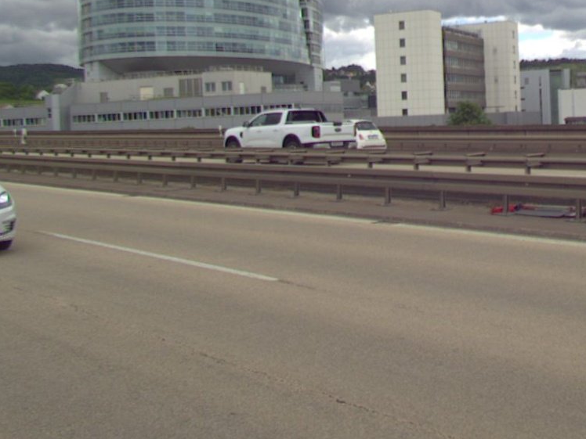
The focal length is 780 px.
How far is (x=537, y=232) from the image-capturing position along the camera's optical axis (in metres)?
10.0

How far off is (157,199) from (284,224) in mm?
6134

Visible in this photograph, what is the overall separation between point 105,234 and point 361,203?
4328 millimetres

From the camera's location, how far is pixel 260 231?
11.7 metres

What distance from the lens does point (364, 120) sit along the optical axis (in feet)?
81.2

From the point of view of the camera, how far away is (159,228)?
12341 millimetres

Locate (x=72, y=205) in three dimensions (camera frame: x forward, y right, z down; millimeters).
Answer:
(17014, -4267, -337)

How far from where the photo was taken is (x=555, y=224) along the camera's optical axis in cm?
1029

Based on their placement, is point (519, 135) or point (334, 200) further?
point (519, 135)

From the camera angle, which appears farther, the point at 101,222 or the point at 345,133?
the point at 345,133

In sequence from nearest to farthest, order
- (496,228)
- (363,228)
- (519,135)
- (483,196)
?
(496,228)
(363,228)
(483,196)
(519,135)

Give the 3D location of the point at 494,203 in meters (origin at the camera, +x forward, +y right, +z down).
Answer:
(12.40, 3.24, -0.21)

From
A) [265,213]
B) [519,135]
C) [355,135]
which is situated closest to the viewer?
[265,213]

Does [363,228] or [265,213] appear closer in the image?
[363,228]

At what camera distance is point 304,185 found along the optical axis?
1662cm

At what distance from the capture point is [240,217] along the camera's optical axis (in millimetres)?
13597

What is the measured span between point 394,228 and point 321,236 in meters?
1.13

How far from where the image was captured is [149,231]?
12241 millimetres

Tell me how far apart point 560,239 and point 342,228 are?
10.8ft

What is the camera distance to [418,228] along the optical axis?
11.1m

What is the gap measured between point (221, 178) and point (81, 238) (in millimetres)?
6503

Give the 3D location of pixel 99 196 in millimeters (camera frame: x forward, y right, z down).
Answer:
(18834, -4164, -546)

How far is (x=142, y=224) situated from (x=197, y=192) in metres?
4.95
